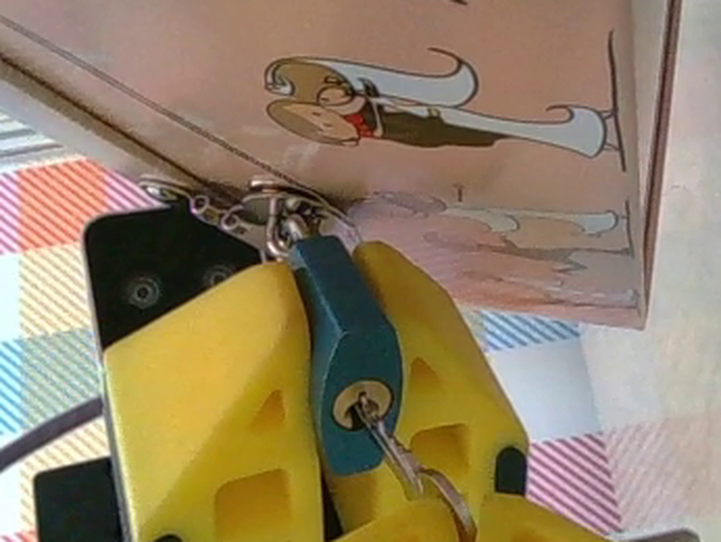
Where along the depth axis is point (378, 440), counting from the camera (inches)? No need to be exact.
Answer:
Approx. 4 inches
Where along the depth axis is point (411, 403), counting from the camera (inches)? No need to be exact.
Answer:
Approx. 5 inches
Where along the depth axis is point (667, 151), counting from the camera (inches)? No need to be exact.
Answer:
Approx. 14 inches
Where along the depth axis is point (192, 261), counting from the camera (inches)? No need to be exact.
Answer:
Approx. 8 inches
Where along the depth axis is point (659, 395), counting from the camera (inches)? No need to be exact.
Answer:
Approx. 17 inches
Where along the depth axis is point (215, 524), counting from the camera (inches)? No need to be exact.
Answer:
Approx. 4 inches
